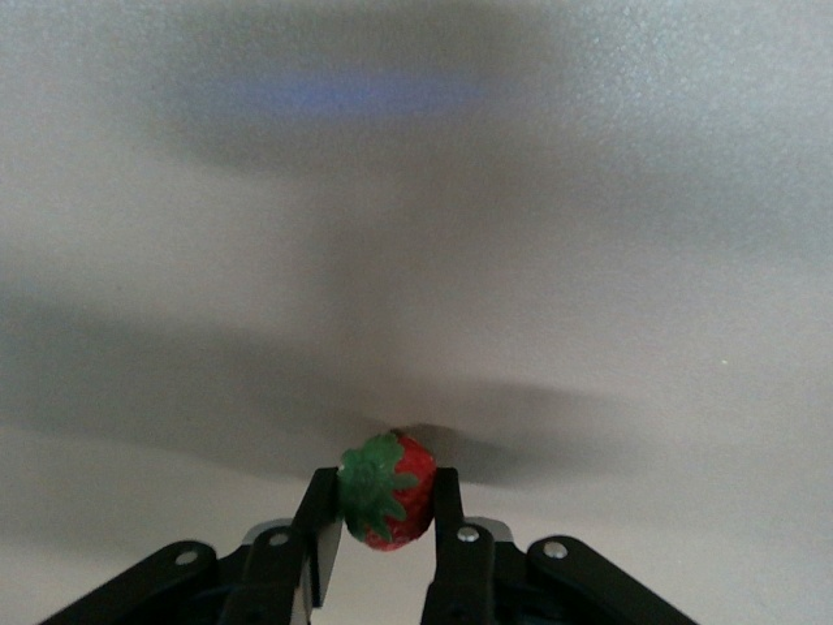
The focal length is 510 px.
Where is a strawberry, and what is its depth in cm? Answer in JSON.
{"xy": [385, 478], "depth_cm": 14.1}
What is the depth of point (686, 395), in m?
0.143
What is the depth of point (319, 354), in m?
0.151
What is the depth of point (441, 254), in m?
0.133
